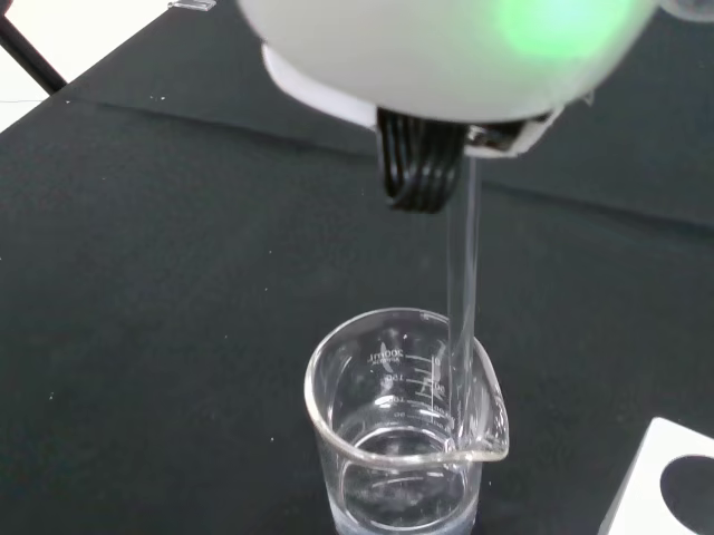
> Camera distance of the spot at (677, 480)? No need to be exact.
22 centimetres
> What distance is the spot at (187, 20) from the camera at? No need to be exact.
66 centimetres
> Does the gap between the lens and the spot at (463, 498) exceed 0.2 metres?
yes
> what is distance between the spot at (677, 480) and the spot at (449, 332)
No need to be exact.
9 centimetres
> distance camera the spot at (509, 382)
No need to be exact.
35 centimetres
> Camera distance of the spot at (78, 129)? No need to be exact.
54 centimetres
